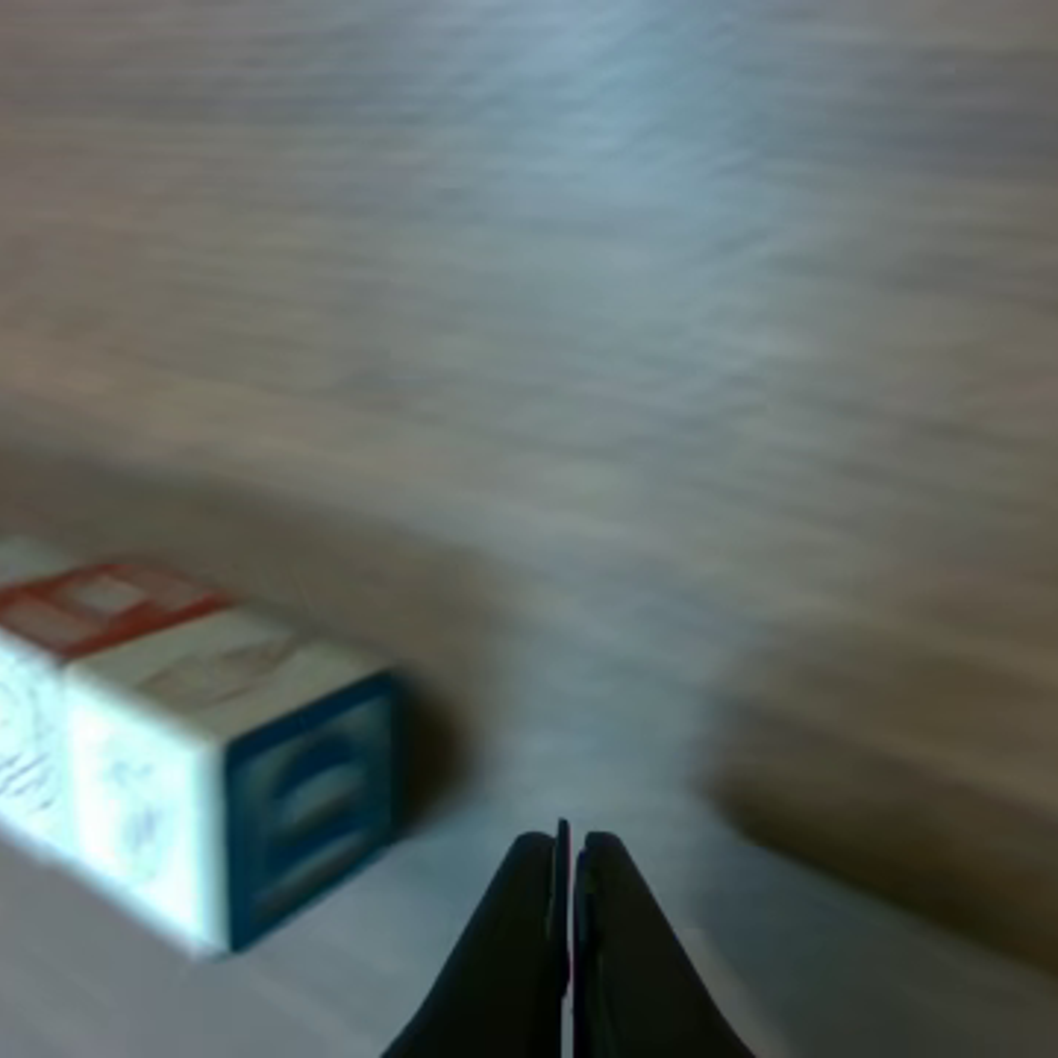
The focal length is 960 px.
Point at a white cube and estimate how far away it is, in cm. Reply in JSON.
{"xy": [230, 709], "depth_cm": 11.1}
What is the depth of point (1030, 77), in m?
0.074
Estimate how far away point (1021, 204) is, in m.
0.076
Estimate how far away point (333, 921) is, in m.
0.145
